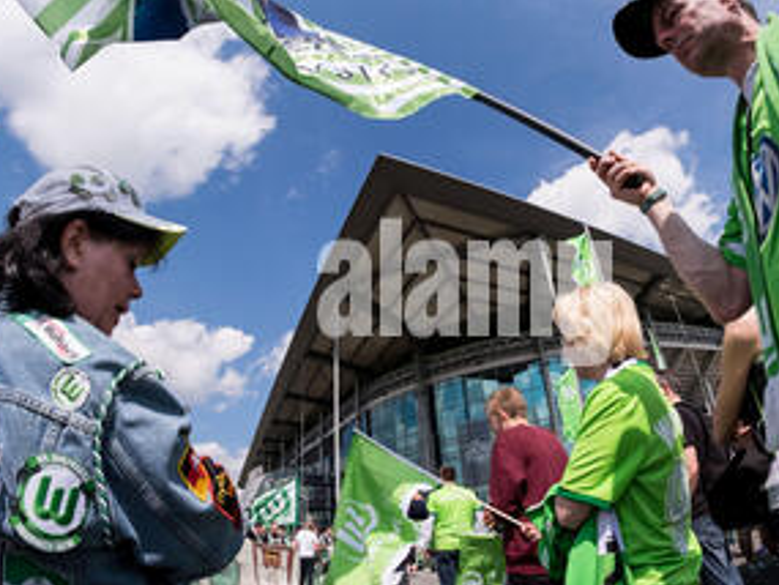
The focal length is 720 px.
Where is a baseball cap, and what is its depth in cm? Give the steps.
Pixel: (97, 200)
Opposite edges: (25, 189), (184, 228)
Size in pixels = √((184 - 25)² + (228 - 189)²) = 164 px
Physical size ≈ 27.5 cm
Distance = focal length · physical size / size in pixels = 720 · 27.5 / 164 = 120.7 cm
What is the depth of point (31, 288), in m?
1.12
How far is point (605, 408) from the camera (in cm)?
156.2
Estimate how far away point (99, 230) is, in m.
1.22
